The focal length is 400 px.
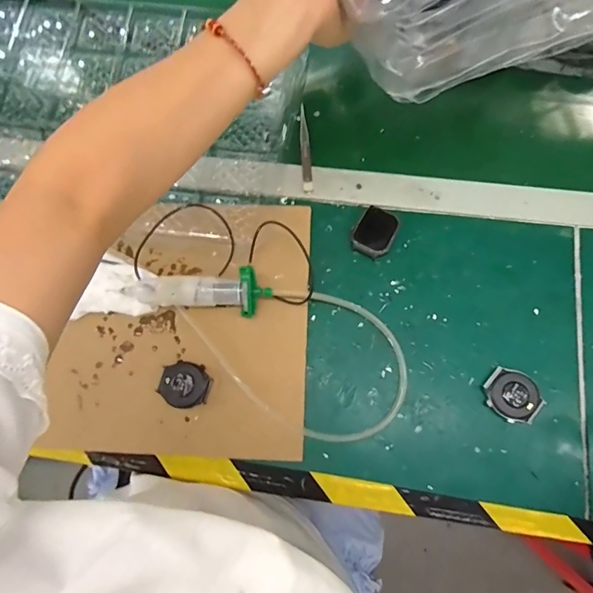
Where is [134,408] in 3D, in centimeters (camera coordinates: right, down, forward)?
(-15.9, 11.0, 39.7)

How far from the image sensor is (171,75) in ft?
0.847

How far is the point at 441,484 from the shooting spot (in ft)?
1.217

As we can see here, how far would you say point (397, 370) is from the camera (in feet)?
1.304

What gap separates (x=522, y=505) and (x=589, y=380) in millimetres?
134

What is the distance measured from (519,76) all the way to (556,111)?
19.7cm

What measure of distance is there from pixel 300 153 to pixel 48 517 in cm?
39.6

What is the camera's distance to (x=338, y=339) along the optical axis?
41.2cm

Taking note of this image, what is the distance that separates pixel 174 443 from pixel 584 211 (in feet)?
1.562

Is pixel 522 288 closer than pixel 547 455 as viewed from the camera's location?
No

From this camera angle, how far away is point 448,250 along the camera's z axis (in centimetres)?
42.8

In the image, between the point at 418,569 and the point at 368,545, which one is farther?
the point at 418,569

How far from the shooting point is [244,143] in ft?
1.541

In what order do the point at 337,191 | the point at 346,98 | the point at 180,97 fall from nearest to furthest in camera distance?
1. the point at 180,97
2. the point at 337,191
3. the point at 346,98

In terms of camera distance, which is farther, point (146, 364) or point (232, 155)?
point (232, 155)

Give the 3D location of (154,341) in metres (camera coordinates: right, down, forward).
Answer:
(-0.145, 0.045, 0.412)

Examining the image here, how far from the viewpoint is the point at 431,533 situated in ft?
3.333

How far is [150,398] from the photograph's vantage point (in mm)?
396

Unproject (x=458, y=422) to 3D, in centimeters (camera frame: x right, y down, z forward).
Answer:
(15.3, 12.0, 38.4)

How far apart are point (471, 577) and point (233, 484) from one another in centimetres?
94.9

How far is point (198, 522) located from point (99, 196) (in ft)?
0.652

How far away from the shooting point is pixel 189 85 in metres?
0.260

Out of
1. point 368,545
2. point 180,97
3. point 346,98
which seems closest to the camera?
point 180,97
